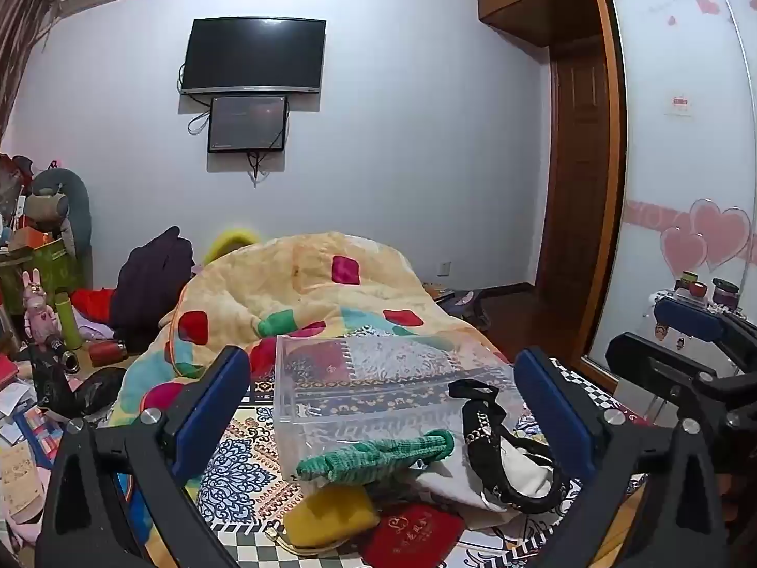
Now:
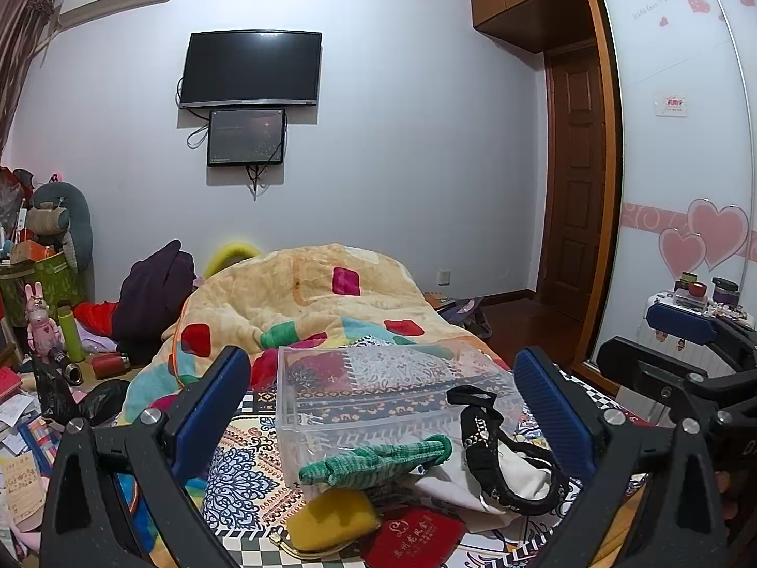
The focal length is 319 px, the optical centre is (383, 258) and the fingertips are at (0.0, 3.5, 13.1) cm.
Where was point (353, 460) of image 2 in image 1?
[353, 456]
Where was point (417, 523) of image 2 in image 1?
[416, 520]
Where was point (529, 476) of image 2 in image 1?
[531, 473]
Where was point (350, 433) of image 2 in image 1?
[348, 425]
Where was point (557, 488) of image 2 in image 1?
[559, 486]
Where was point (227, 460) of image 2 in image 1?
[223, 451]
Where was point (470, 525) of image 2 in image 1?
[470, 522]
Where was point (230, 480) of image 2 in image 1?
[226, 473]
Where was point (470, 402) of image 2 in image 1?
[472, 396]
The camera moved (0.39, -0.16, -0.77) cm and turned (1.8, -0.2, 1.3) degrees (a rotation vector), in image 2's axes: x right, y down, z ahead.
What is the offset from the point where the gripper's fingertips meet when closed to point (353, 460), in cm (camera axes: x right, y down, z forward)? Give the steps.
In image 1: (353, 456)
Lens distortion: too large to triangulate
Depth ~ 16.3 cm
Right of the camera ~ -1.8 cm
Down from the camera ~ 12.2 cm
From the fingertips = (right, down, depth) - fingertips = (-1.8, 12.2, 16.3) - (0.0, 3.5, 13.1) = (-1.8, 8.7, 3.2) cm
Between the fingers? no
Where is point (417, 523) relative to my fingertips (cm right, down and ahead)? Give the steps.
In image 1: (416, 520)
Lens distortion: too large to triangulate
Depth ~ 17.6 cm
Right of the camera ~ 2.5 cm
Down from the camera ~ 19.9 cm
From the fingertips = (right, down, depth) - fingertips = (2.5, 19.9, 17.6) - (0.0, 3.5, 13.1) = (2.5, 16.4, 4.5) cm
Between the fingers? no
